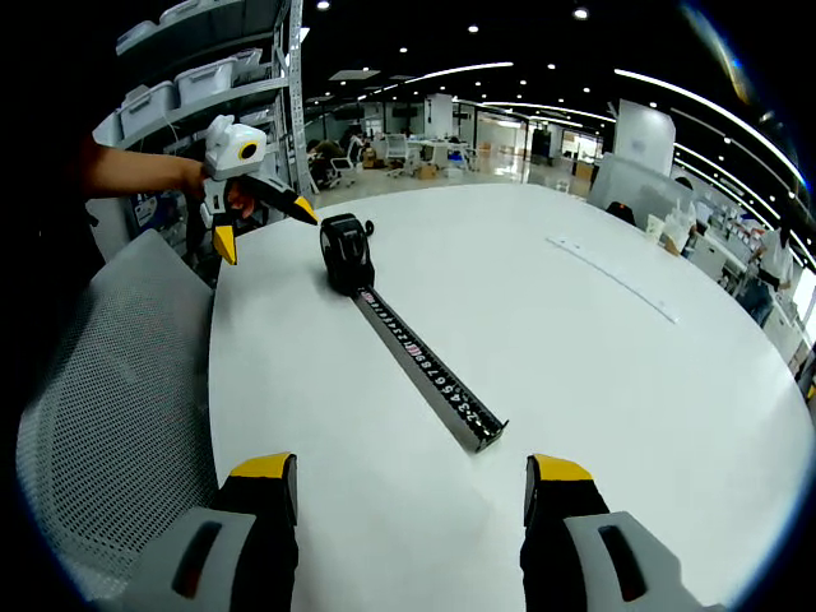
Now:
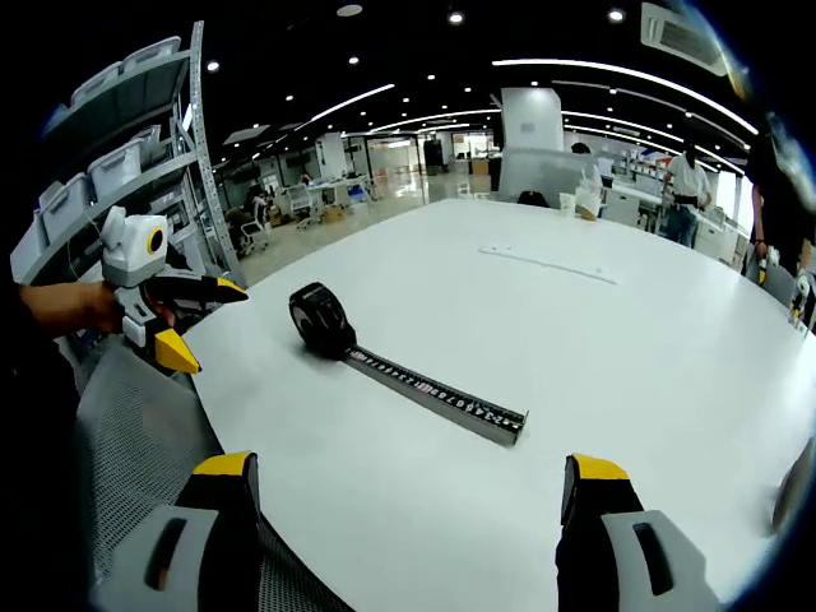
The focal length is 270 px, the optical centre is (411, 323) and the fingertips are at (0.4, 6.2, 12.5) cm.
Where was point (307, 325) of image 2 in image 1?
[328, 252]
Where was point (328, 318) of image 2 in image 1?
[347, 249]
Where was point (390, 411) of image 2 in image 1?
[370, 361]
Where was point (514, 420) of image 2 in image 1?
[488, 425]
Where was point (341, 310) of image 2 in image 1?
[365, 245]
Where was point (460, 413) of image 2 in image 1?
[435, 392]
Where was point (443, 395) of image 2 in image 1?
[427, 365]
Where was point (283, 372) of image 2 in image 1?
[294, 291]
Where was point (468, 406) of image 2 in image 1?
[447, 387]
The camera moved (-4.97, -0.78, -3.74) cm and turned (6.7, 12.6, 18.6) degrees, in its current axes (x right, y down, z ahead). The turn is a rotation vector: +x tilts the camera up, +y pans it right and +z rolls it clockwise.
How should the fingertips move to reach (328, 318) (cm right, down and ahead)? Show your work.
Match in image 1: (347, 249)
Lens distortion: small
With the camera's turn undone = (347, 249) rotated by (-6.7, -12.6, -18.6) degrees = (266, 312)
Shift in x = 266 - 328 = -62 px
Pixels from centre = 266 - 411 = -145 px
Depth = (focal length * move right - pixels from centre * move ahead) / shift = (270 * (-4.97) - (-145) * (-3.74)) / (-62) = (-1341.9 - 542.3) / (-62) = -1884.2 / (-62) = 30.4 cm
Right of the camera: about -9.7 cm
Down from the camera: about -0.7 cm
Offset = (right, down, depth) - fingertips = (-9.7, -0.7, 30.4) - (0.4, 6.2, 12.5) = (-10.1, -6.9, 17.9) cm
Would closing now pinch that exact spot? no
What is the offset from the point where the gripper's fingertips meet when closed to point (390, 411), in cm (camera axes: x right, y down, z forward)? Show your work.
Match in image 1: (370, 361)
Lens distortion: small
With the camera's turn undone = (370, 361) rotated by (-6.7, -12.6, -18.6) degrees = (326, 419)
Shift in x = 326 - 390 = -64 px
Pixels from centre = 326 - 411 = -85 px
Depth = (focal length * move right - pixels from centre * move ahead) / shift = (270 * (-4.97) - (-85) * (-3.74)) / (-64) = (-1341.9 - 317.9) / (-64) = -1659.8 / (-64) = 25.9 cm
Right of the camera: about -2.1 cm
Down from the camera: about 8.7 cm
Offset = (right, down, depth) - fingertips = (-2.1, 8.7, 25.9) - (0.4, 6.2, 12.5) = (-2.5, 2.5, 13.4) cm
Would closing now pinch that exact spot? no
